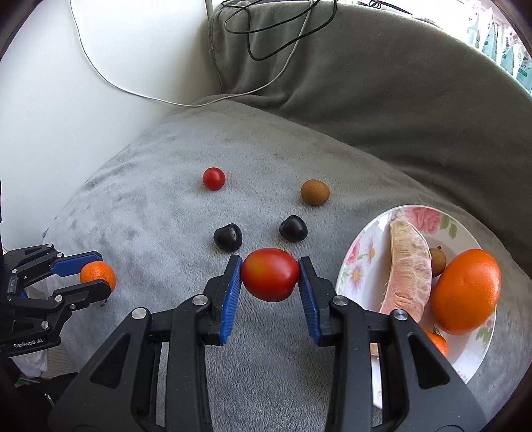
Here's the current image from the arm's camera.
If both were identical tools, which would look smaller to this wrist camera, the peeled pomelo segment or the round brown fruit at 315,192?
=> The round brown fruit.
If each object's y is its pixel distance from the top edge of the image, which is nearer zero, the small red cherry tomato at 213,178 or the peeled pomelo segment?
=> The small red cherry tomato.
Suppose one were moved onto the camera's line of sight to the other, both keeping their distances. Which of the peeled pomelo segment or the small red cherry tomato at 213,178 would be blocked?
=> The small red cherry tomato.
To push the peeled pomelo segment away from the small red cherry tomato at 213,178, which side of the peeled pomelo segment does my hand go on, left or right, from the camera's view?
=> Left.
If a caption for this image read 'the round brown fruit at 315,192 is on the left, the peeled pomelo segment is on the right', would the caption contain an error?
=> No.
